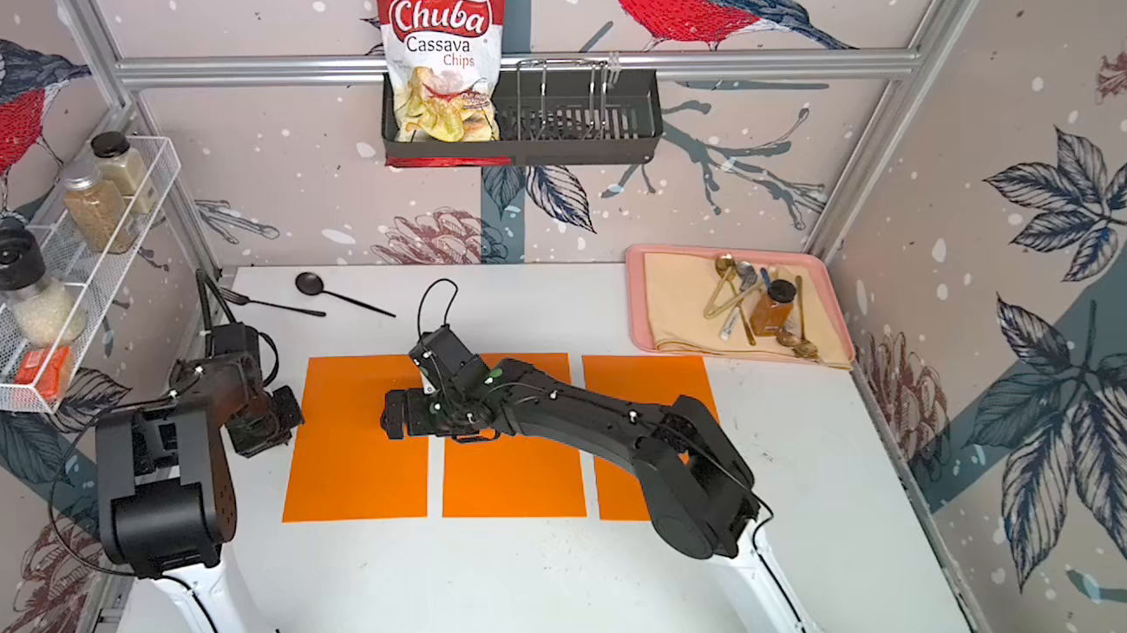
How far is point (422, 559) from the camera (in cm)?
87.5
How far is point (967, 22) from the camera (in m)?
0.881
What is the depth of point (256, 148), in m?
1.091
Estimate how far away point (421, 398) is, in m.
0.868
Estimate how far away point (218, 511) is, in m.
0.525
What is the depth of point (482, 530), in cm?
89.3
